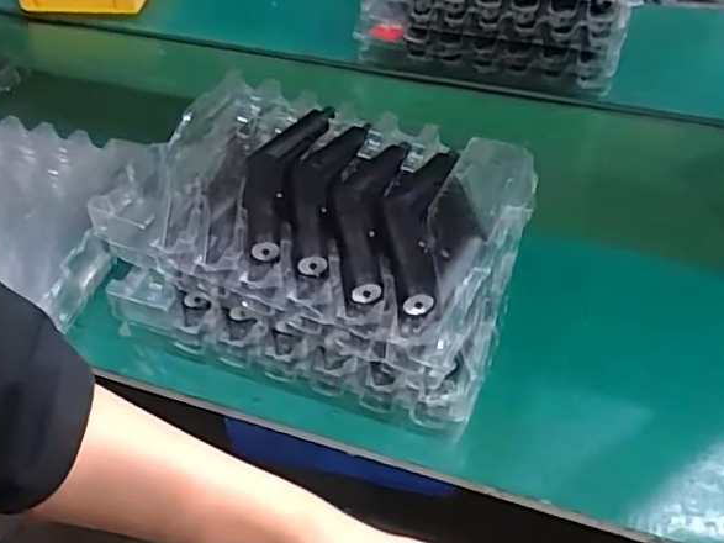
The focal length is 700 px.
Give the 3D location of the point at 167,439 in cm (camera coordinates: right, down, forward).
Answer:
(-10.7, 9.2, 38.1)

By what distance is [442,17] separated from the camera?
1.043 metres

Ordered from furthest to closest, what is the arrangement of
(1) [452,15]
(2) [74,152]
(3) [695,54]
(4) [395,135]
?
(3) [695,54]
(1) [452,15]
(2) [74,152]
(4) [395,135]

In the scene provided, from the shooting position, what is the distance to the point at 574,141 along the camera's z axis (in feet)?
3.333

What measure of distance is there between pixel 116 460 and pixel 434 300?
352mm

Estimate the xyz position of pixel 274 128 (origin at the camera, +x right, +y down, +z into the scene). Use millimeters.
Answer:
(-103, -167, 821)

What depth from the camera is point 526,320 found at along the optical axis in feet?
2.582

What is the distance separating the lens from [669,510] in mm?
632

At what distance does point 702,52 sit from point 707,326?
0.932 metres

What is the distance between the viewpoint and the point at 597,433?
694 millimetres

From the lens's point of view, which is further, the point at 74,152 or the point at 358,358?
the point at 74,152

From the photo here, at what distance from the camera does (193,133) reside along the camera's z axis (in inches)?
32.16

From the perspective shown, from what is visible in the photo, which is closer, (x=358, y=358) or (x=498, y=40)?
(x=358, y=358)

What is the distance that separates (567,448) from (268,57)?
0.756 metres

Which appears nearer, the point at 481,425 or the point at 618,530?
the point at 618,530

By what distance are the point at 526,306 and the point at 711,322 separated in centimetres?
19.1

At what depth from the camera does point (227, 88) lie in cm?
83.3

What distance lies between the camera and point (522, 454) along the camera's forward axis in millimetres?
682

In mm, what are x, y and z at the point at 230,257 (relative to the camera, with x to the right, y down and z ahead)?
(-126, -13, 665)

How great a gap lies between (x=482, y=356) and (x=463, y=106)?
48.3 centimetres

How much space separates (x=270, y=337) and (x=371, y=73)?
0.570 m

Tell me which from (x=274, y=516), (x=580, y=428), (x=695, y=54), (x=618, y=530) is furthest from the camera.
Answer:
(x=695, y=54)

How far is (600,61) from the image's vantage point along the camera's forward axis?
102.6 cm
